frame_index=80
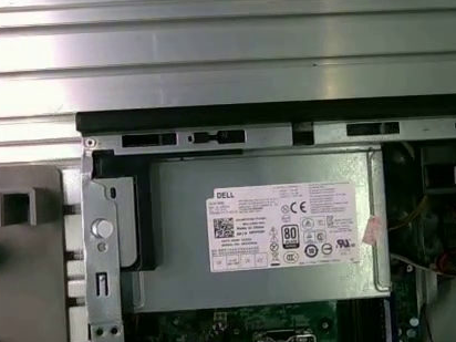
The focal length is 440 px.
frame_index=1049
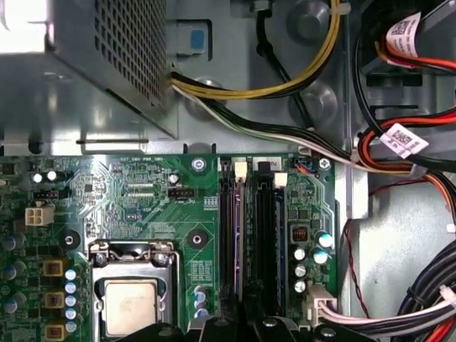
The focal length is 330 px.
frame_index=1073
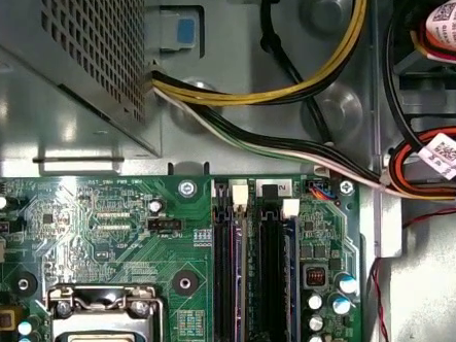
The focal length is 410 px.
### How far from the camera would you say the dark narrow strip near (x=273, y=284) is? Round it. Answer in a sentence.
The dark narrow strip near (x=273, y=284) sits about 7 inches away.

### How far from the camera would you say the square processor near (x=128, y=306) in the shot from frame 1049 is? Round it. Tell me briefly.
Maybe 7 inches.

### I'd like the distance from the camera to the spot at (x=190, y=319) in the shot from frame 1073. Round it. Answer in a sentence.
That's 7 inches.

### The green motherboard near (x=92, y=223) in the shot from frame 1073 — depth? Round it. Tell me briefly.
Approximately 7 inches.

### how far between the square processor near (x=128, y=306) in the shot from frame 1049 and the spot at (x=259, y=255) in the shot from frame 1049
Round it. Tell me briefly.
Estimated: 3 inches.

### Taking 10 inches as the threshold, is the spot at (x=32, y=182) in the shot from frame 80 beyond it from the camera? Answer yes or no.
Yes.

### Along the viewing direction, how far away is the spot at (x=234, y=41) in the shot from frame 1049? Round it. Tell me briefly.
Close to 8 inches.

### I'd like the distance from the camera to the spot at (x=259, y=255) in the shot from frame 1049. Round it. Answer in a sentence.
It's about 7 inches away.

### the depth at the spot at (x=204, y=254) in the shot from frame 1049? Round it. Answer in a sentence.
The depth is 8 inches.

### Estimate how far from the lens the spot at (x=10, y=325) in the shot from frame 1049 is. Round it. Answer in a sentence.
I'd estimate 7 inches.

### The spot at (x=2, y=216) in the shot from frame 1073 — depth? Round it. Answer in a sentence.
I'd estimate 7 inches.

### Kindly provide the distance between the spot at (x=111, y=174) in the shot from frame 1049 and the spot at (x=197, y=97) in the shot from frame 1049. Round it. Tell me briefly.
About 3 inches.

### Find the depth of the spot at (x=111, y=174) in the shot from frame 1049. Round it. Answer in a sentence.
The camera is 8 inches from the spot at (x=111, y=174) in the shot from frame 1049.

